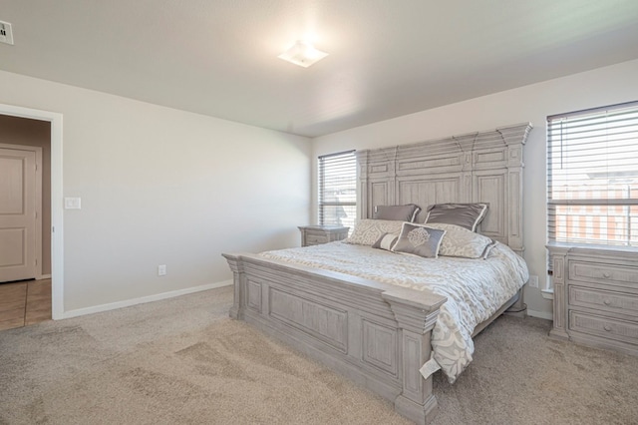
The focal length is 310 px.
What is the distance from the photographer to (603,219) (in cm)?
277

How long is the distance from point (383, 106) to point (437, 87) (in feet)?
2.39

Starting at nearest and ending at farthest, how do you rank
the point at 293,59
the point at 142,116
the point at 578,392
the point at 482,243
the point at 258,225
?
the point at 578,392 < the point at 293,59 < the point at 482,243 < the point at 142,116 < the point at 258,225

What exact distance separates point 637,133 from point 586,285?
54.4 inches

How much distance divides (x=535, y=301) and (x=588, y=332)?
65 centimetres

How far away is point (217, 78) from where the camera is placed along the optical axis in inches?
114

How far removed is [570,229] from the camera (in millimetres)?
2949

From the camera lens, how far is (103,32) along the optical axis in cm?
215

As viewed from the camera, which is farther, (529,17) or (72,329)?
(72,329)

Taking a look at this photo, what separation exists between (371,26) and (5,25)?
241cm

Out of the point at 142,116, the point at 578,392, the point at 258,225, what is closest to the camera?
the point at 578,392

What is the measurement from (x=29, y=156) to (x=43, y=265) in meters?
1.67

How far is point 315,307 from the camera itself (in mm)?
2223

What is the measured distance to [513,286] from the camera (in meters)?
2.62

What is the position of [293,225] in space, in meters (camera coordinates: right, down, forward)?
(-0.41, 0.22, 5.13)

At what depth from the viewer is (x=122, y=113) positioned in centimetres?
342

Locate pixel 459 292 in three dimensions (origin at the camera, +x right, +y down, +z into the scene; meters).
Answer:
(0.84, 0.48, 1.89)

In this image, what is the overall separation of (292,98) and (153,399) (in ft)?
9.53

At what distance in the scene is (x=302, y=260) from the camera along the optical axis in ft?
8.65

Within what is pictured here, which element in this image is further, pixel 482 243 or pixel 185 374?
pixel 482 243

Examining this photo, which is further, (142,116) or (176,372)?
(142,116)

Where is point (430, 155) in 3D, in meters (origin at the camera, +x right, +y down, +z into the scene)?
(1.33, -0.69, 3.76)

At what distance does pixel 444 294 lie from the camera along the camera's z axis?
1765 mm
